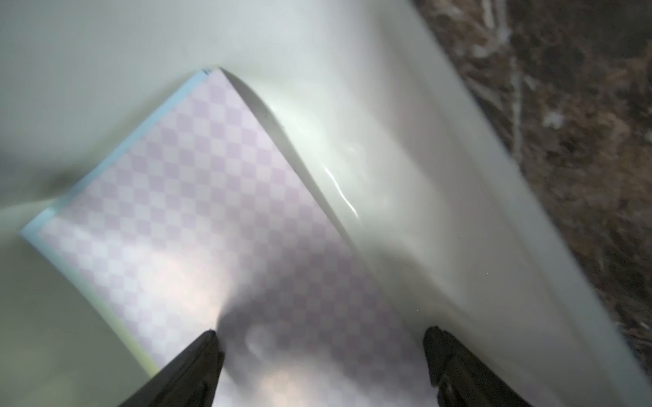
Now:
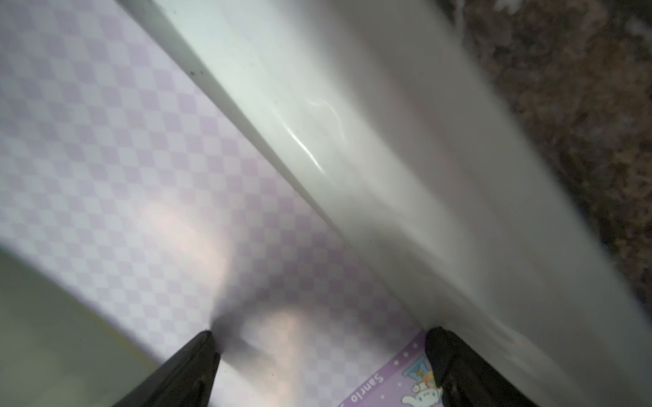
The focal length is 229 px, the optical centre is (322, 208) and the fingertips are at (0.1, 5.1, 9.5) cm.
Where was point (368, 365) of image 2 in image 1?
out of view
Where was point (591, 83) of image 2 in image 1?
[626, 177]
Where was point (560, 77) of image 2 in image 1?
[601, 173]
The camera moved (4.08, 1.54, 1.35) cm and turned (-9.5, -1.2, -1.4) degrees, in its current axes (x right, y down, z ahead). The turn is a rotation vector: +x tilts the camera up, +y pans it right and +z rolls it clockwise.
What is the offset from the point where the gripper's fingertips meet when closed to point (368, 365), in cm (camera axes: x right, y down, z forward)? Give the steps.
Match in image 1: out of view, so can't triangulate
Estimated depth ~ 10.4 cm
Right of the camera ~ 2.1 cm
Down from the camera ~ 6.7 cm
From the fingertips = (right, down, depth) - fingertips = (2.1, 6.7, 10.4) - (0.1, 5.1, 9.5) = (2.0, 1.6, 0.9) cm
If I closed now, would that point be between the fingertips? no
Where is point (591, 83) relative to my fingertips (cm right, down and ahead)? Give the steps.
Match in image 1: (626, 177)
Lens distortion: small
Corrected for the turn = (626, 177) rotated by (9.5, 1.2, 1.4) degrees = (652, 144)
Disparity in x = 652 - 591 = 61 px
Pixels from centre = 652 - 322 = 330 px
Depth = (focal length * move right - pixels from centre * move ahead) / disparity = (229 * 4.08 - 330 * 1.35) / 61 = (934.32 - 445.5) / 61 = 488.82 / 61 = 8.0 cm
Right of the camera ~ 9.4 cm
Down from the camera ~ -4.1 cm
From the fingertips = (right, down, depth) - fingertips = (9.4, -4.1, 8.0) - (0.1, 5.1, 9.5) = (9.3, -9.2, -1.5) cm
If I closed now, would that point be between the fingertips? no
